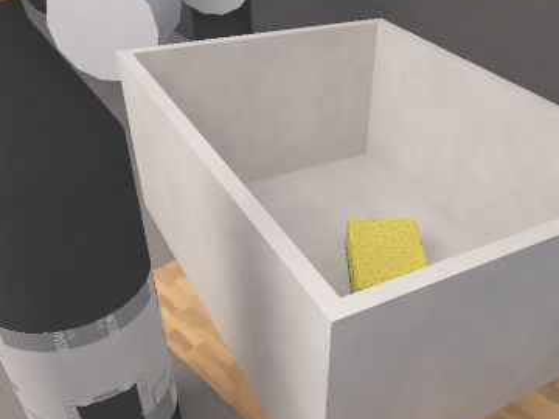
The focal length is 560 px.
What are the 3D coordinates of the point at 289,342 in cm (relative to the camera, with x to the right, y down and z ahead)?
(0.6, 7.6, 31.9)

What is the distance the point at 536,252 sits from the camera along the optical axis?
310 mm

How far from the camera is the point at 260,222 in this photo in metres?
0.324

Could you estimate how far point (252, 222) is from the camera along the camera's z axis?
0.324 meters

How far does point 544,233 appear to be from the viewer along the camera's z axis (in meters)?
0.313

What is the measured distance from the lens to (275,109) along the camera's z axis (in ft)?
2.131

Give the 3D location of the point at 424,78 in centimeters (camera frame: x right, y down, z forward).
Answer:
(15.5, -13.9, 59.8)

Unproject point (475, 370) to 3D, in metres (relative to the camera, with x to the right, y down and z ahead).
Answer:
(0.130, 0.106, 0.354)

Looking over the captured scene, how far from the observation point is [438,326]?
30.3 centimetres

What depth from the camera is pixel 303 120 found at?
0.674 metres

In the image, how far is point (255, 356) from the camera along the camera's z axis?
39.6cm

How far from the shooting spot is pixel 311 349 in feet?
0.953
